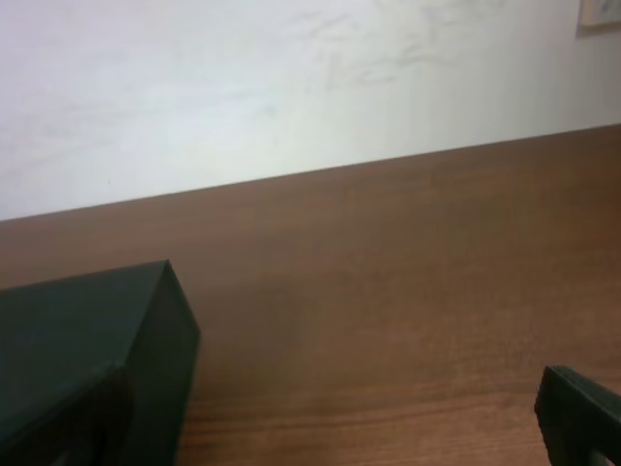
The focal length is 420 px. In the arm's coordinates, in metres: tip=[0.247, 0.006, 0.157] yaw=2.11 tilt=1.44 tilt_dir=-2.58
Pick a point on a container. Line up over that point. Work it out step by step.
Container: pixel (42, 350)
Spot straight below the gripper: below the image
Error right in the image ≈ -0.195 m
Error up in the image ≈ 0.112 m
Image right, in the arm's axes = (cos(yaw), sin(yaw)) = (cos(2.11), sin(2.11)) = (-0.513, 0.858)
Image up, in the arm's axes = (-sin(yaw), cos(yaw)) = (-0.858, -0.513)
Move = error right · image right + error up · image up = -0.195 · (-0.513, 0.858) + 0.112 · (-0.858, -0.513) = (0.004, -0.225) m
Target = tip + move = (0.247, 0.006) + (0.004, -0.225) = (0.251, -0.219) m
Distance to move = √(0.004² + (-0.225)²) = 0.225 m
Lined up to begin with (within 0.02 m)? 0.225 ≥ 0.02, so no
